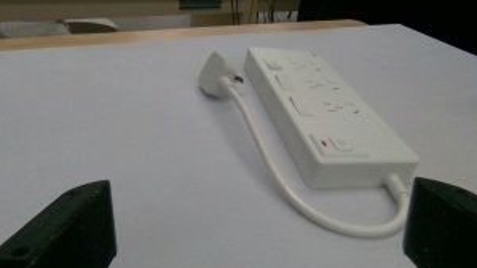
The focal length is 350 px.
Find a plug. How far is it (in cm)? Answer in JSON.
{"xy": [217, 67], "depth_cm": 32.8}
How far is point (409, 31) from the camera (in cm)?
64.5
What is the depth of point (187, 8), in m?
1.53
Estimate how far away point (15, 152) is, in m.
0.25
